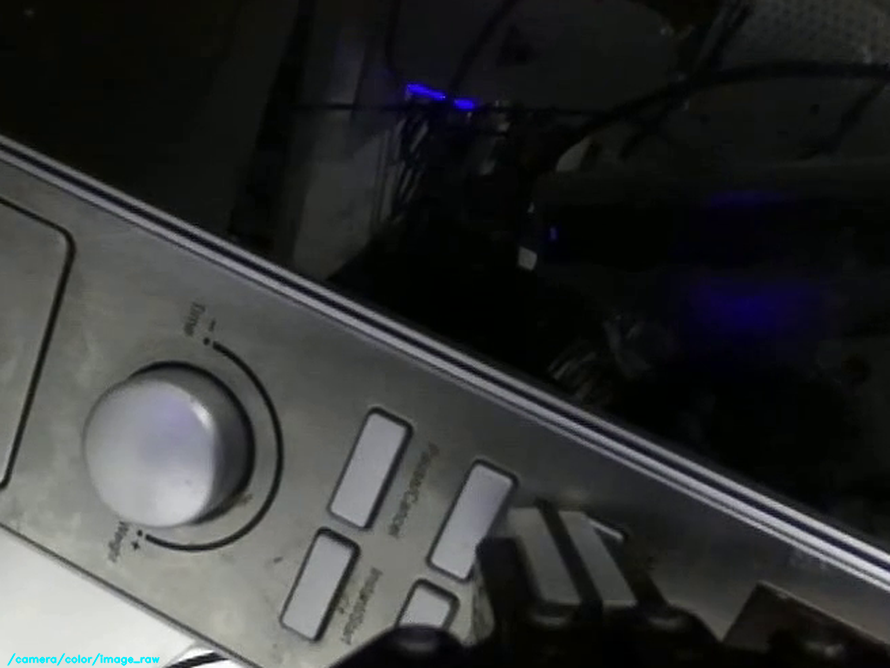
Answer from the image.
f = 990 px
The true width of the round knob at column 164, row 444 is 0.033m.
